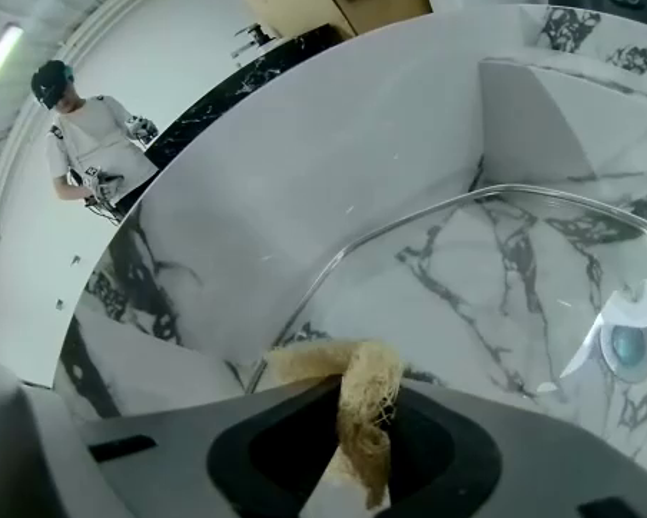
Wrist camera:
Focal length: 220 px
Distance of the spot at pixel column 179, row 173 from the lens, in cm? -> 9.3
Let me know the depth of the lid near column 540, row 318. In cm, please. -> 10.6
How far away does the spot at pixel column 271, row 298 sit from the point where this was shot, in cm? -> 16.5
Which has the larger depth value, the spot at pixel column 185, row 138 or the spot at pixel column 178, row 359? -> spot at pixel column 185, row 138
